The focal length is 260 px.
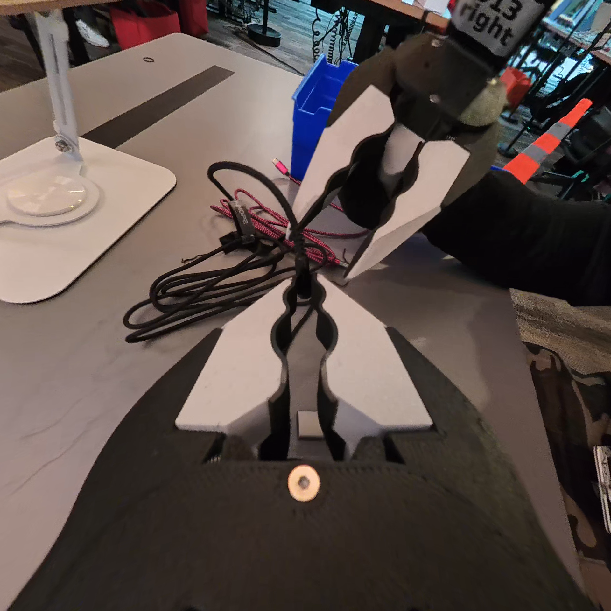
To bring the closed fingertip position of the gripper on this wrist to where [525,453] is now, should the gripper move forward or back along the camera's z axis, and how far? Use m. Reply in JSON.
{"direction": "forward", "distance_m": 0.083}

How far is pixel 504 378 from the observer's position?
27.5cm

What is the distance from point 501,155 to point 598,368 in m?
2.294

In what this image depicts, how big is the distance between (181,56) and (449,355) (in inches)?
30.13

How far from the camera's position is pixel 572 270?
10.60 inches

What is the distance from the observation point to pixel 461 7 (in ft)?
0.460

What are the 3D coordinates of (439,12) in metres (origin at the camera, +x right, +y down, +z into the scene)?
(0.635, -1.388, 1.214)

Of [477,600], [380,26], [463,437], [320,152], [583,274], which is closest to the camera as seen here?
[477,600]

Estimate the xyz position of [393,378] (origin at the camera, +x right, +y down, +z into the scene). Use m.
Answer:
(0.026, 0.021, 0.075)

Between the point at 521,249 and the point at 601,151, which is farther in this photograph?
the point at 601,151

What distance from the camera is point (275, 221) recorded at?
0.331 metres

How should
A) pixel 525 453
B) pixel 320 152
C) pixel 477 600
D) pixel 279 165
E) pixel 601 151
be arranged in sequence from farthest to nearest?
1. pixel 601 151
2. pixel 279 165
3. pixel 525 453
4. pixel 320 152
5. pixel 477 600

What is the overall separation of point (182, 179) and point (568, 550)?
532 mm

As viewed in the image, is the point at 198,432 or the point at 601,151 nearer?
the point at 198,432

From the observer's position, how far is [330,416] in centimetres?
7.1

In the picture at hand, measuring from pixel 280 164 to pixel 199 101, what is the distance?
0.757ft

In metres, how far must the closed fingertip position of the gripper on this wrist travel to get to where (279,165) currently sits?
0.297

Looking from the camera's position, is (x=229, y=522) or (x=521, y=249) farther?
(x=521, y=249)

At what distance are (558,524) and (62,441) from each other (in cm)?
38.3

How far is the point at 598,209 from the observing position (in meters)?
0.259

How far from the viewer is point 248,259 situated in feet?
0.867

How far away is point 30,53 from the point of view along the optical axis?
173.0 centimetres

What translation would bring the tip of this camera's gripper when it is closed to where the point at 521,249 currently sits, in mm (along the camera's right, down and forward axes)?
(234, -45, 126)

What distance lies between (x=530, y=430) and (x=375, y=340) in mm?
274

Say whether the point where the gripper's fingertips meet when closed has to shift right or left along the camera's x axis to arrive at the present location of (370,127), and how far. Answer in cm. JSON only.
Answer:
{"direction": "right", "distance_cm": 3.6}

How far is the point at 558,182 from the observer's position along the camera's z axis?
84.01 inches

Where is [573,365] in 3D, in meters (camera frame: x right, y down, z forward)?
(1.350, 0.300, 1.291)
